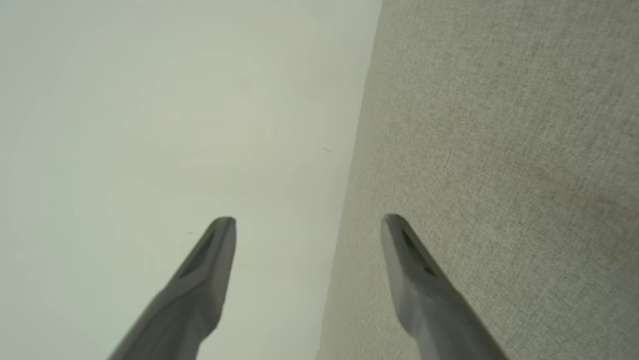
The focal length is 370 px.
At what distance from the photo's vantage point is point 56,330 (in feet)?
2.595

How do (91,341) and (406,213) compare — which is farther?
(91,341)

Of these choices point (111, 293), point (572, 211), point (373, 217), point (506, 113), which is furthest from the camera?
point (111, 293)

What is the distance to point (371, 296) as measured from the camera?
0.335 meters

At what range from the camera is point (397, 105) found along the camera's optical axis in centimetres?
31.1

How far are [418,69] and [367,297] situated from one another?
208 millimetres

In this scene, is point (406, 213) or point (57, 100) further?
point (57, 100)

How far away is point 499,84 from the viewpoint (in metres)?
0.187

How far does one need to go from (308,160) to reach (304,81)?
0.138 meters

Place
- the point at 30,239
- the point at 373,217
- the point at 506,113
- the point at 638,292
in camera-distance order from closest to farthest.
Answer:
1. the point at 638,292
2. the point at 506,113
3. the point at 373,217
4. the point at 30,239

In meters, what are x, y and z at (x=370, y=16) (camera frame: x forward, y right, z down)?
(0.580, 0.078, -0.248)

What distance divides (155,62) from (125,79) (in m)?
0.056

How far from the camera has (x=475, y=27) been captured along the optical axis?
0.688ft

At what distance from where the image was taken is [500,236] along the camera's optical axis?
17.8 centimetres

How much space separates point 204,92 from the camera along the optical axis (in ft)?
1.999

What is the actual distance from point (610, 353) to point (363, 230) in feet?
0.836

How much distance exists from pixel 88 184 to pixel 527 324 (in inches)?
28.22

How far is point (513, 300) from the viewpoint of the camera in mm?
167

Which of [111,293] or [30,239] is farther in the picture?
[111,293]

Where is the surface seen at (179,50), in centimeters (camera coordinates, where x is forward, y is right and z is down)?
(58.0, -21.4, -19.8)

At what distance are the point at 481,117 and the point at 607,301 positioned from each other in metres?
0.108

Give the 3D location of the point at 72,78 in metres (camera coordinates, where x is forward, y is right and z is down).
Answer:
(0.581, -0.386, -0.158)

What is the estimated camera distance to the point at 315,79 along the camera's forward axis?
0.614 m
